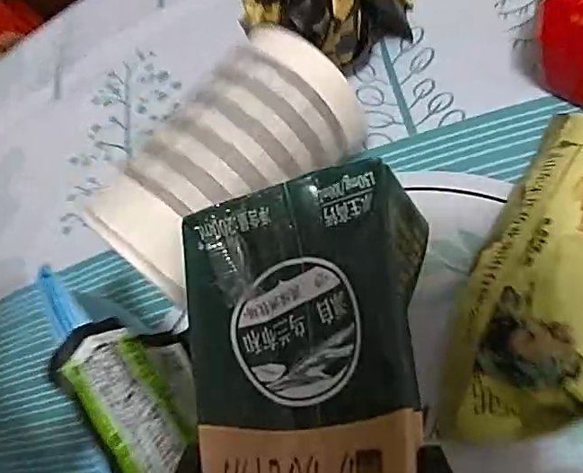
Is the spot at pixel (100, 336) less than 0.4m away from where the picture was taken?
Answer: Yep.
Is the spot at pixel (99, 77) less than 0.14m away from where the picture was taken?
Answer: Nope.
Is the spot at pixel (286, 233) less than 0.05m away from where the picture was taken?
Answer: Nope.
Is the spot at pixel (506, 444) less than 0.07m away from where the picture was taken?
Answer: Nope.
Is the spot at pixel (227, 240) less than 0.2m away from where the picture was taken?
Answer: Yep.
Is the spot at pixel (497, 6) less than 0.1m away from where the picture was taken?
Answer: Nope.
